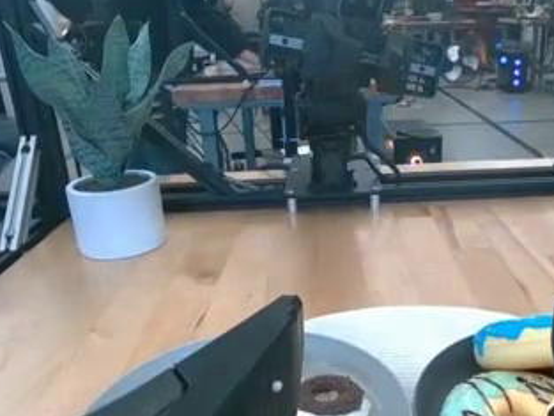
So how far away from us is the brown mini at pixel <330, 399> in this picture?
Roughly 13.5in
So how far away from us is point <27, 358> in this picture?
Roughly 18.5in
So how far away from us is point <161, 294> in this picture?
Roughly 21.8in
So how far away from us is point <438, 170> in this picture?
Roughly 32.4in
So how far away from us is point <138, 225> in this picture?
Roughly 25.4in
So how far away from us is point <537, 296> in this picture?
Roughly 19.1in
